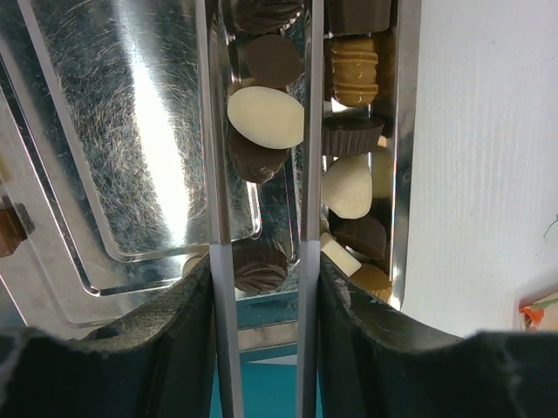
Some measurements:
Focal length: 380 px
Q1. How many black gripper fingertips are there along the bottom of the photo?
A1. There are two black fingertips.

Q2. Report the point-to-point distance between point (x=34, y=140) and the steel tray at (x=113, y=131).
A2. about 39 millimetres

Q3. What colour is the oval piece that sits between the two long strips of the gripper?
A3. Pale cream.

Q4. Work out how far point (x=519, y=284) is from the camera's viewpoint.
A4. about 265 millimetres

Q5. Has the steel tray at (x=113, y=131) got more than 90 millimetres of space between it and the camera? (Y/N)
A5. Y

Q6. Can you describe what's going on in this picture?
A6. A gripper is seen from above, reaching over a shiny metal tray on a pale surface. Brown, cream and caramel-coloured pieces that look like chocolates are lined up along one side of the tray. Something with orange and green on it is partly visible at the right edge.

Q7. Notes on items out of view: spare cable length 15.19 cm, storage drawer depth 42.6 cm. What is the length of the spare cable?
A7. The spare cable is 15.19 cm long.

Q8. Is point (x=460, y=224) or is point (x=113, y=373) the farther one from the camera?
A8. point (x=460, y=224)

